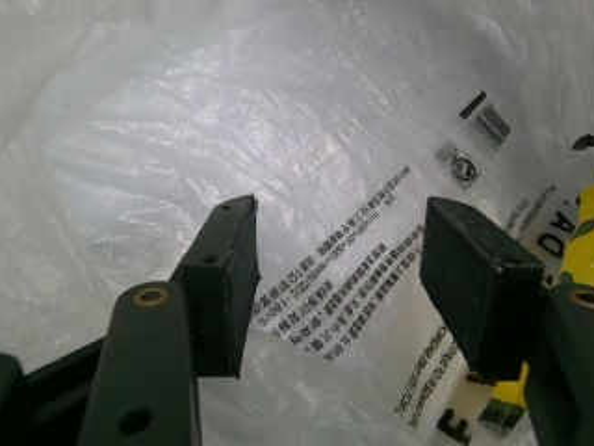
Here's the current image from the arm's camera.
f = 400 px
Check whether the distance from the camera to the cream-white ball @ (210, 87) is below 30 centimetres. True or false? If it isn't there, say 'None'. None
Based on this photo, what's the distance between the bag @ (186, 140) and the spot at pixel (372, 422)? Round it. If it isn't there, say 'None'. 11 centimetres
